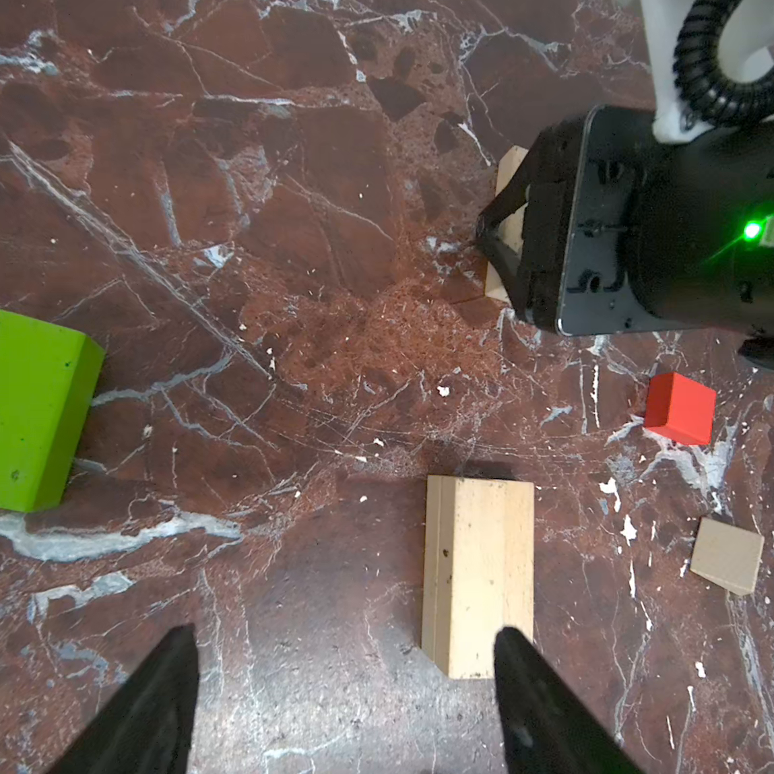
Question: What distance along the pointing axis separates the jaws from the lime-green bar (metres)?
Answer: 0.08 m

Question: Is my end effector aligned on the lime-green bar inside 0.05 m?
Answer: no

